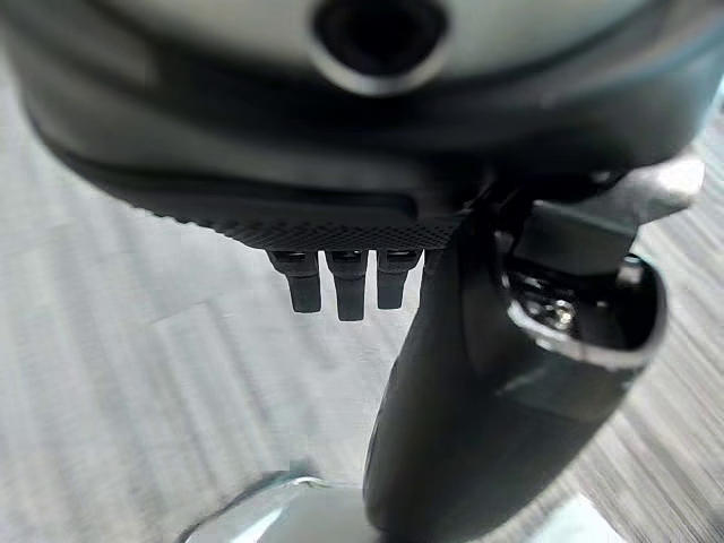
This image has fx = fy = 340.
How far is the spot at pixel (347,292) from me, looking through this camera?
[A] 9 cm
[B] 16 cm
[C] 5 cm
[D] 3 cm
B
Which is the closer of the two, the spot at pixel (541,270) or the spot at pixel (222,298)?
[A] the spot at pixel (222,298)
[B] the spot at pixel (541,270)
B
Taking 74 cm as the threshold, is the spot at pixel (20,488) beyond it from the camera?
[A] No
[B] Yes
A
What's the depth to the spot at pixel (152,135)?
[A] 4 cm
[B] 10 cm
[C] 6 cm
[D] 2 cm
C
